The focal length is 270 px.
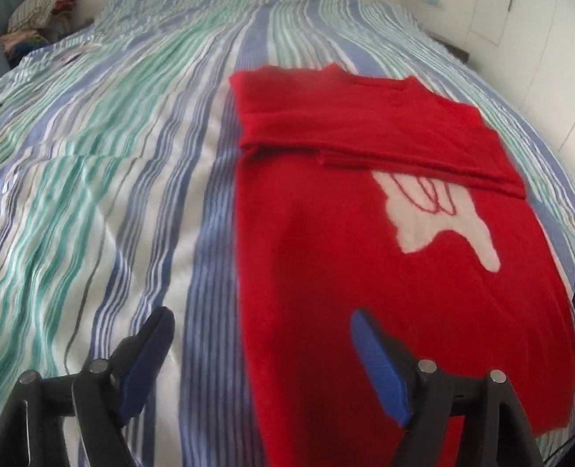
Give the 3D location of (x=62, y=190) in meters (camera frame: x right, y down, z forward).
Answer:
(-0.196, -0.040, 0.178)

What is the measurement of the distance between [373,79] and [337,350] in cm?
38.6

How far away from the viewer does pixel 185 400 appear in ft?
0.367

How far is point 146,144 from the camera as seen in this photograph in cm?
22.4

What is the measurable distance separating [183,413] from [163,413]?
10 millimetres

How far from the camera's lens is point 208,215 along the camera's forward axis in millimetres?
185

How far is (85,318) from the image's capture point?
4.86 inches

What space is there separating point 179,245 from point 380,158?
0.186 m

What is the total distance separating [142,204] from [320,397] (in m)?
0.175

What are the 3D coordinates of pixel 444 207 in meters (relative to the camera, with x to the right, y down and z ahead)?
(0.139, -0.023, 0.212)

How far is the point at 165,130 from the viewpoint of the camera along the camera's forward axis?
0.786 ft

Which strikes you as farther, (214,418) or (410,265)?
(410,265)

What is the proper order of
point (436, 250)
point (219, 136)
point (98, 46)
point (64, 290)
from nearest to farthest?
point (64, 290) < point (436, 250) < point (219, 136) < point (98, 46)

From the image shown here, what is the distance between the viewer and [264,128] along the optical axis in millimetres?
229

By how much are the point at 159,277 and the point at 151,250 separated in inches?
0.82

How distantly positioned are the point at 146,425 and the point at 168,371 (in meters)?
0.033

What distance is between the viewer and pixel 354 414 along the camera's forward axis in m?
0.115

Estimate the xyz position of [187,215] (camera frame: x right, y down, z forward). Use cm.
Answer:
(-6.9, -1.3, 18.2)

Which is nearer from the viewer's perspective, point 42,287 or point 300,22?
point 42,287

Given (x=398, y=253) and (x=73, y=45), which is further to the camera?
(x=73, y=45)

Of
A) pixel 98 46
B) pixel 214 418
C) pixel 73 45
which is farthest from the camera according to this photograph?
pixel 73 45

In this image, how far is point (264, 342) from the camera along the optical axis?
0.135 meters

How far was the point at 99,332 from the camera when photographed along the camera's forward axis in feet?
0.397
